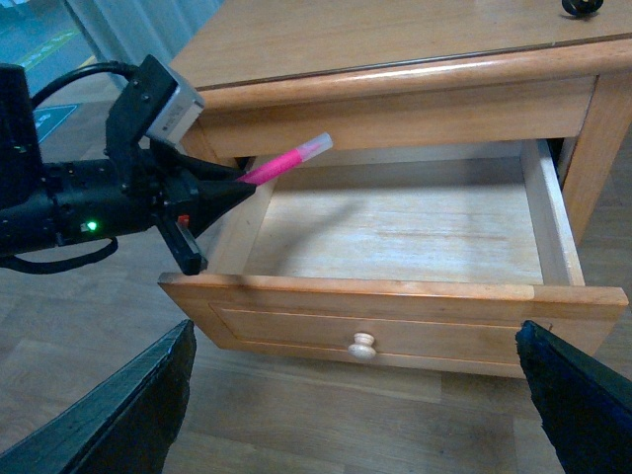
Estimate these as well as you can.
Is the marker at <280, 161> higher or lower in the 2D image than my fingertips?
In the 2D image, the marker at <280, 161> appears higher than the fingertips.
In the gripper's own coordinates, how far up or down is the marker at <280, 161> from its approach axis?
The gripper should go 0.046 m down.
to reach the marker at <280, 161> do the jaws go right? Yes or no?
No.
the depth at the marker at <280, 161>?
Maybe 0.357 m.
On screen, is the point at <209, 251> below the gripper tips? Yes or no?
No.
